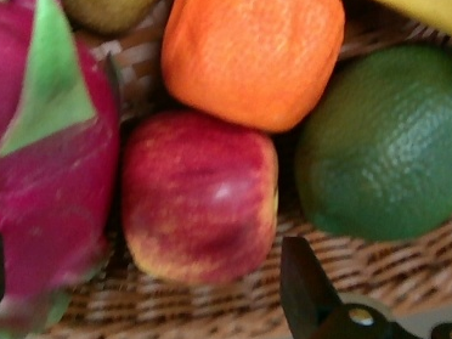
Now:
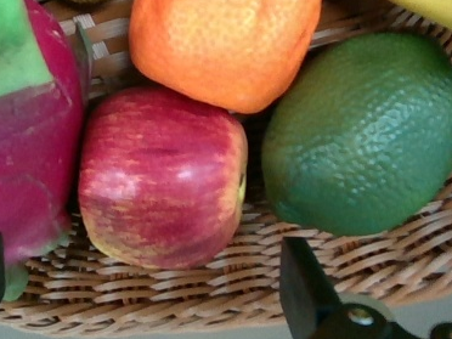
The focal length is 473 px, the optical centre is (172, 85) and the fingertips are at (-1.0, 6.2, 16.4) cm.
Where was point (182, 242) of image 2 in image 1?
[225, 257]
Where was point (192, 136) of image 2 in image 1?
[227, 156]
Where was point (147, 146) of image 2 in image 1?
[186, 168]
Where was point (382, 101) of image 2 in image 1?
[412, 112]
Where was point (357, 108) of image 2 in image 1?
[389, 120]
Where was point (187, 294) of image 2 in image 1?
[228, 308]
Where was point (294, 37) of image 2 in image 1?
[323, 58]
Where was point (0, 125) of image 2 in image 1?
[50, 161]
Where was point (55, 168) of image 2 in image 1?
[98, 197]
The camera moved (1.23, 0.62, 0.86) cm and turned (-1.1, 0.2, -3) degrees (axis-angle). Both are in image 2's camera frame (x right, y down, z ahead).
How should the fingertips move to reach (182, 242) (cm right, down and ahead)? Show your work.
Same point in image 1: (225, 257)
Lens distortion: small
Without the rotation = (225, 257) rotated by (1.1, -0.2, 3) degrees = (214, 249)
Disparity in x = 214 − 182 = 32 px
Pixels from centre = 214 − 172 = 42 px
Depth = (focal length × move right − pixels from centre × move ahead) ÷ disparity = (473 × 1.23 − 42 × 0.86) ÷ 32 = (581.79 − 36.12) ÷ 32 = 545.67 ÷ 32 = 17.1 cm
Right of the camera = (x − centre x) × depth ÷ focal length = (182 − 172) × 17.1 ÷ 473 = 0.4 cm
Down from the camera = (y − centre y) × depth ÷ focal length = (242 − 85) × 17.1 ÷ 473 = 5.7 cm
Offset = (right, down, depth) − fingertips = (0.4, 5.7, 17.1) − (-1.0, 6.2, 16.4) = (1.4, -0.5, 0.7) cm
Would the fingertips close on that exact spot? maybe
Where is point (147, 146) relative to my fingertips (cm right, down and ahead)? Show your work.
Same point in image 1: (186, 168)
Lens distortion: small
Without the rotation = (186, 168) rotated by (1.1, -0.2, 3) degrees = (180, 159)
Disparity in x = 180 − 147 = 33 px
Pixels from centre = 180 − 172 = 8 px
Depth = (focal length × move right − pixels from centre × move ahead) ÷ disparity = (473 × 1.23 − 8 × 0.86) ÷ 33 = (581.79 − 6.88) ÷ 33 = 574.91 ÷ 33 = 17.4 cm
Right of the camera = (x − centre x) × depth ÷ focal length = (147 − 172) × 17.4 ÷ 473 = -0.9 cm
Down from the camera = (y − centre y) × depth ÷ focal length = (146 − 85) × 17.4 ÷ 473 = 2.2 cm
Offset = (right, down, depth) − fingertips = (-0.9, 2.2, 17.4) − (-1.0, 6.2, 16.4) = (0.1, -4.0, 1.0) cm
Would the fingertips close on that exact spot? no
